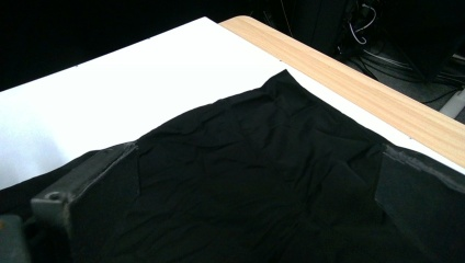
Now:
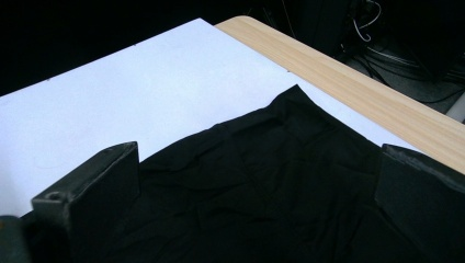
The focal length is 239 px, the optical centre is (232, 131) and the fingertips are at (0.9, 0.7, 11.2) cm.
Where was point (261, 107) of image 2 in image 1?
[256, 87]
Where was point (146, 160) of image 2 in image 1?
[162, 125]
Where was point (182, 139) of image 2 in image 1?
[192, 110]
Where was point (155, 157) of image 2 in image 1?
[169, 123]
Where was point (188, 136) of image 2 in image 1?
[196, 107]
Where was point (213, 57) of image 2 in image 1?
[216, 49]
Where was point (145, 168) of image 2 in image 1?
[160, 131]
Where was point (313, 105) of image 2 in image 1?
[298, 85]
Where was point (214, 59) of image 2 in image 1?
[217, 51]
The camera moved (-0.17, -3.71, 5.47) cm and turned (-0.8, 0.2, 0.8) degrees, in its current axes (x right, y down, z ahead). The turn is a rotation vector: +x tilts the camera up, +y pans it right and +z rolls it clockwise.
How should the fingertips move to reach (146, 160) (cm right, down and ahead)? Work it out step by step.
In image 1: (162, 125)
Lens distortion: small
Without the rotation = (162, 125) rotated by (0.8, -0.2, -0.8) degrees = (161, 123)
Parallax in y = 123 - 160 = -37 px
Pixels from centre = 123 - 131 = -8 px
Depth = (focal length * move down - pixels from centre * move ahead) / parallax = (239 * (-3.71) - (-8) * 5.47) / (-37) = (-886.69 - (-43.76)) / (-37) = -842.93 / (-37) = 22.8 cm
Right of the camera = (x - centre x) * depth / focal length = (146 - 232) * 22.8 / 239 = -8.2 cm
Down from the camera = (y - centre y) * depth / focal length = (160 - 131) * 22.8 / 239 = 2.8 cm
Offset = (right, down, depth) - fingertips = (-8.2, 2.8, 22.8) - (0.9, 0.7, 11.2) = (-9.1, 2.1, 11.6) cm
Between the fingers? no
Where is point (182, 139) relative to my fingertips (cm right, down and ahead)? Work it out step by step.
In image 1: (192, 110)
Lens distortion: small
Without the rotation = (192, 110) rotated by (0.8, -0.2, -0.8) degrees = (191, 107)
Parallax in y = 107 - 139 = -32 px
Pixels from centre = 107 - 131 = -24 px
Depth = (focal length * move down - pixels from centre * move ahead) / parallax = (239 * (-3.71) - (-24) * 5.47) / (-32) = (-886.69 - (-131.28)) / (-32) = -755.41 / (-32) = 23.6 cm
Right of the camera = (x - centre x) * depth / focal length = (182 - 232) * 23.6 / 239 = -4.9 cm
Down from the camera = (y - centre y) * depth / focal length = (139 - 131) * 23.6 / 239 = 0.8 cm
Offset = (right, down, depth) - fingertips = (-4.9, 0.8, 23.6) - (0.9, 0.7, 11.2) = (-5.8, 0.1, 12.4) cm
Between the fingers? no
